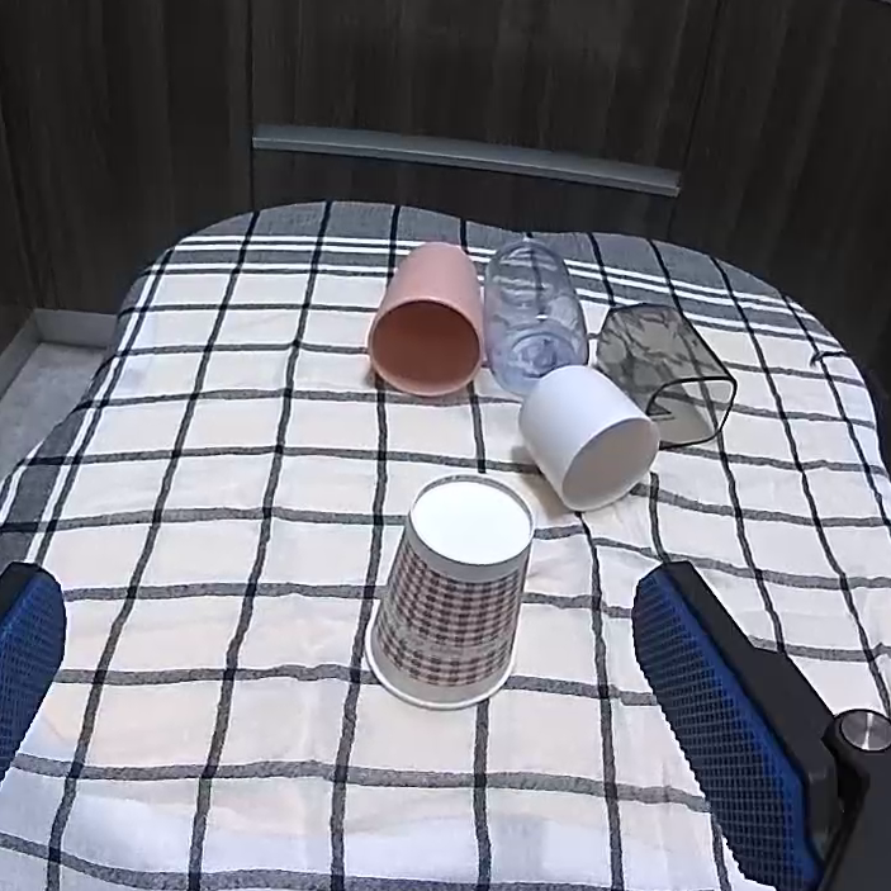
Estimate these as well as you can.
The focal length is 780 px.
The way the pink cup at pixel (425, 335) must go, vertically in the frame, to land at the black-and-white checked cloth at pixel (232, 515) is down.
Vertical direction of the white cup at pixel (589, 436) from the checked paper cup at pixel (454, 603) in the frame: up
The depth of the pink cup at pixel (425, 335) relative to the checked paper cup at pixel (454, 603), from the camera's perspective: farther.
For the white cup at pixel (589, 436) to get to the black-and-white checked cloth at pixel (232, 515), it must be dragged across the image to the left.
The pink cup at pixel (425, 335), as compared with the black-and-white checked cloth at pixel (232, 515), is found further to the right in the image.
